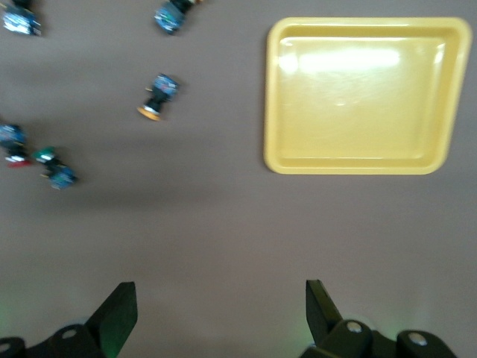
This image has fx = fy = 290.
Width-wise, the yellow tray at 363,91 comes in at 33.5 cm.
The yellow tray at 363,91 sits 51.9 cm from the camera.
